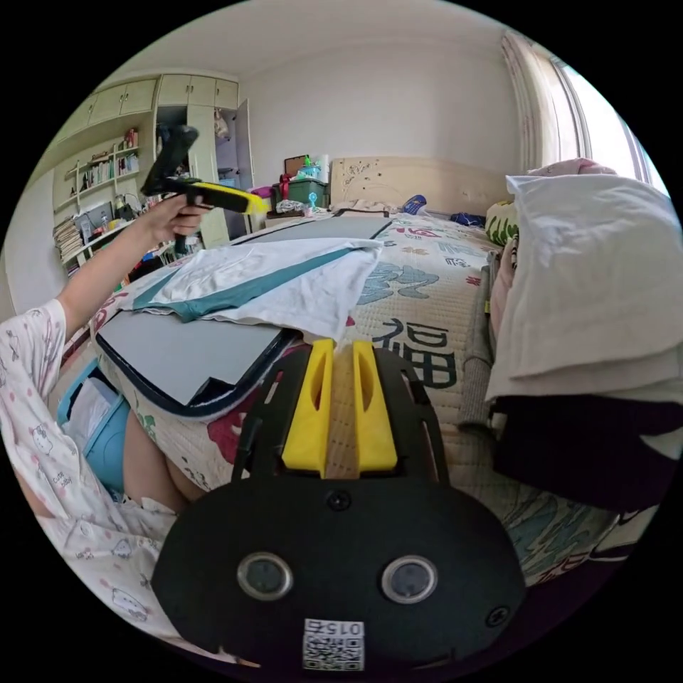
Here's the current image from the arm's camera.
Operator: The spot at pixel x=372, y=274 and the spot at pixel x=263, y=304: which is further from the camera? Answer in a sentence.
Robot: That's the spot at pixel x=372, y=274.
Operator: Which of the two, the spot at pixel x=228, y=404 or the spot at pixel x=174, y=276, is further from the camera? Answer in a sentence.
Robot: The farther one is the spot at pixel x=174, y=276.
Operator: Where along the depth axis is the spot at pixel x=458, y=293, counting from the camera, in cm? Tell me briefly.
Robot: Maybe 34.5 cm.
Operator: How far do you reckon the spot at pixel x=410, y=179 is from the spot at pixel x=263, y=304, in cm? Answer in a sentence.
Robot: I get 286.5 cm.
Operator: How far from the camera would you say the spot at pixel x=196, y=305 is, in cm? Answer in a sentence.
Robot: That's 28.8 cm.
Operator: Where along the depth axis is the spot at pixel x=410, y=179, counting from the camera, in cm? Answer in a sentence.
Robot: It's roughly 195.6 cm from the lens.
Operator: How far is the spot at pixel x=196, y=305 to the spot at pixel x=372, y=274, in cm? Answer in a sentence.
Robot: That's roughly 34.9 cm.
